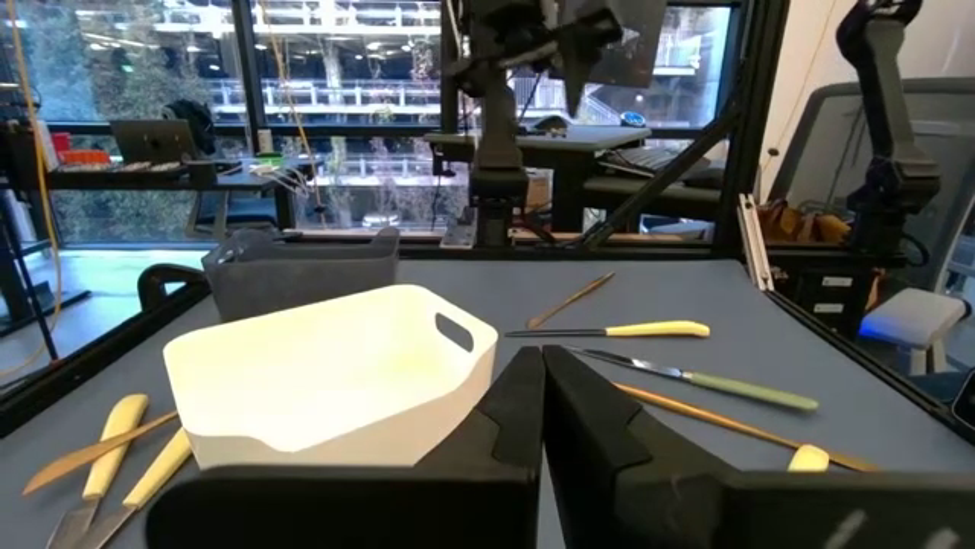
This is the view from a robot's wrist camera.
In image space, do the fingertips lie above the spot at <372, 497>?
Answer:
yes
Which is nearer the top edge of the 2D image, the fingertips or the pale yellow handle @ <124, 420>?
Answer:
the fingertips
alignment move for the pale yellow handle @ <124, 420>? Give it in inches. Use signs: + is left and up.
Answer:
(11.2, -6.5)
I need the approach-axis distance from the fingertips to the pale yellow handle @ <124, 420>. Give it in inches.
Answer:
8.2
